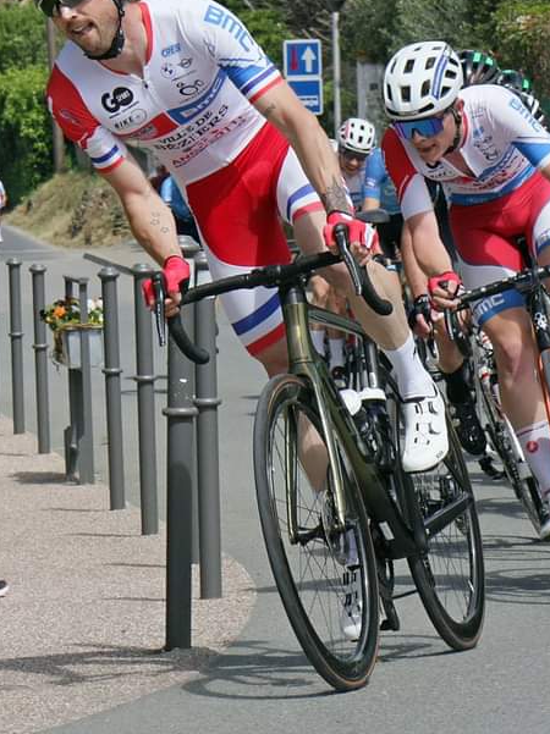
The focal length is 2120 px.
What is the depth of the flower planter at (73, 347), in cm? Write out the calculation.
Edges: (52, 350), (103, 350)
Physical size ~ 31.2 cm
Apparent size = 103 - 52 = 51 px
Distance from the camera = focal length * physical size / apparent size = 2120 * 31.2 / 51 = 1296.9 cm
